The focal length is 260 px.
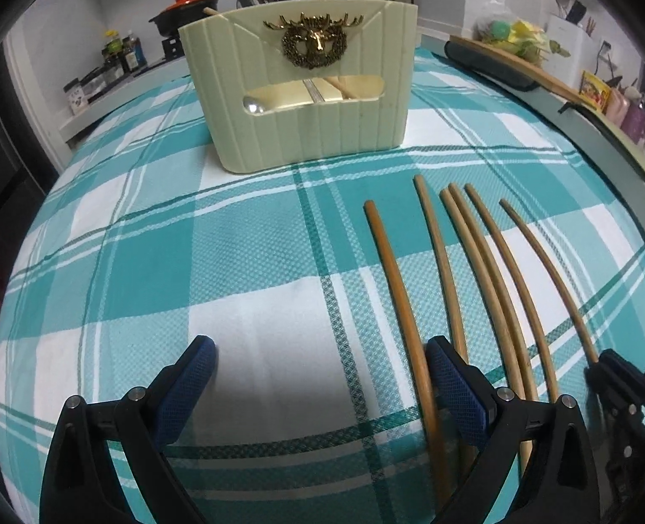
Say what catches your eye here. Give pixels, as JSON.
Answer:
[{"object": "cream utensil holder", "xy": [299, 84]}]

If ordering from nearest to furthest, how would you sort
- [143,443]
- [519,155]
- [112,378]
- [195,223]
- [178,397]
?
[143,443], [178,397], [112,378], [195,223], [519,155]

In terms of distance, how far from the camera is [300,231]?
0.496 feet

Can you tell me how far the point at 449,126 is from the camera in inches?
8.74

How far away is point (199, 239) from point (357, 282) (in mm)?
103

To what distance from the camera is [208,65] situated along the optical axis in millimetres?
112

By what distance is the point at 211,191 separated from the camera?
179 mm

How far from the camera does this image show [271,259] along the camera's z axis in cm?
14.2

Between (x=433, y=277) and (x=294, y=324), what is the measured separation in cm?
7.7

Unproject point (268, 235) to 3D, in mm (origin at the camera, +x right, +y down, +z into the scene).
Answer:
(-32, -16, 151)

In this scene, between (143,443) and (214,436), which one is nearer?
(143,443)

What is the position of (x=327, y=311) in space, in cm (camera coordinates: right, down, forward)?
(0.3, 2.4, 12.3)

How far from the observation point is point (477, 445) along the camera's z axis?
0.186ft

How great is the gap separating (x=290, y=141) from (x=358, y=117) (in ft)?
0.172

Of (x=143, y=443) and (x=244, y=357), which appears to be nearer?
(x=143, y=443)

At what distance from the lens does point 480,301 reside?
120mm

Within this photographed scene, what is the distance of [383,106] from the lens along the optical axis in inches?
6.34

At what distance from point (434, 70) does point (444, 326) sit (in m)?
0.483
